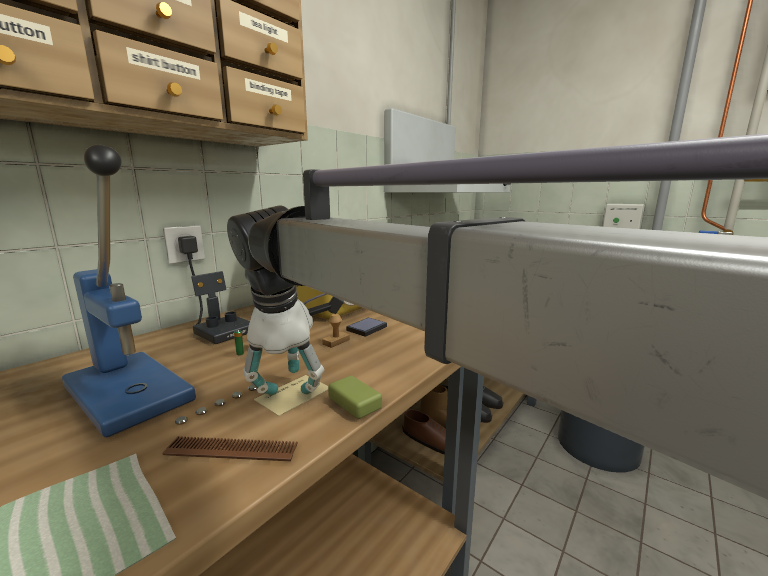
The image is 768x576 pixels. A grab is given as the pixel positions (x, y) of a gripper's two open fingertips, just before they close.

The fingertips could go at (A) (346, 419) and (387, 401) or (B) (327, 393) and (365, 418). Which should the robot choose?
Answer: A

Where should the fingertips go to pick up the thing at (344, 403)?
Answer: [[341, 416], [384, 399]]

